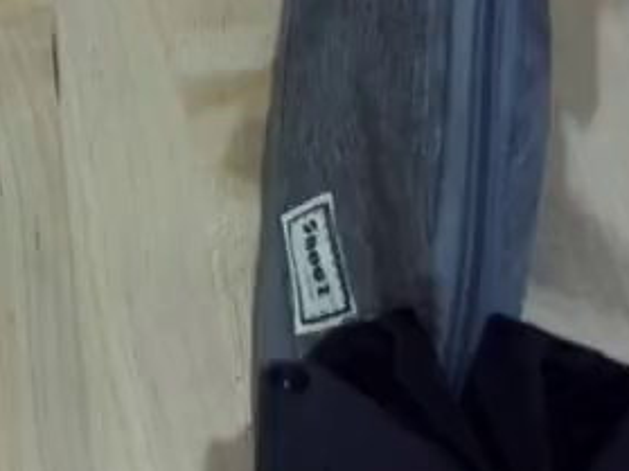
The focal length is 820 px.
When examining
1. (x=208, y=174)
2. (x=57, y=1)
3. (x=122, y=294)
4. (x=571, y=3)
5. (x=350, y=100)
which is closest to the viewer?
(x=350, y=100)

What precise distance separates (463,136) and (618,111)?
0.14m

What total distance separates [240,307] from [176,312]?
0.02 meters

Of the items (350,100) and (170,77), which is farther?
(170,77)

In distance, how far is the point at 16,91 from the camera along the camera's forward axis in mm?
291

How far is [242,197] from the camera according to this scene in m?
0.29

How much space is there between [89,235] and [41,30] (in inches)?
3.43

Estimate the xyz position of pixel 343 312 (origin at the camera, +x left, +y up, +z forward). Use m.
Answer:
(-0.007, -0.020, 0.216)

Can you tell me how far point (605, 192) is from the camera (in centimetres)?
30.4

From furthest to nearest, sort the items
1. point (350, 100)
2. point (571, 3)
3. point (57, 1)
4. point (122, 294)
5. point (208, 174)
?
point (571, 3)
point (57, 1)
point (208, 174)
point (122, 294)
point (350, 100)

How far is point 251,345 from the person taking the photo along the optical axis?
0.26 metres

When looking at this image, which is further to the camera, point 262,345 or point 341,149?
point 262,345

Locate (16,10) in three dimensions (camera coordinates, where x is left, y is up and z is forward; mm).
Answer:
(113, 85, 306)

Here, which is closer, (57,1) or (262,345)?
(262,345)

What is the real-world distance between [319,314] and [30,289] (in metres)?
0.10

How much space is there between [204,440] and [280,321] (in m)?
0.05

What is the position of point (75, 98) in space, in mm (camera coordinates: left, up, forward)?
(87, 50, 293)

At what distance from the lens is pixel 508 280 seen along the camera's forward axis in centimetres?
19.8

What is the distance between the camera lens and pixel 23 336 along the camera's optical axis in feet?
0.84

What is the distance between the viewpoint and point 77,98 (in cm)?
29.4

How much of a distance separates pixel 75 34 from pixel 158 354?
0.13 metres

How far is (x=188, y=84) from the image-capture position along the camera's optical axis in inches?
11.87

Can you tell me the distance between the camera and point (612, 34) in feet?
1.10
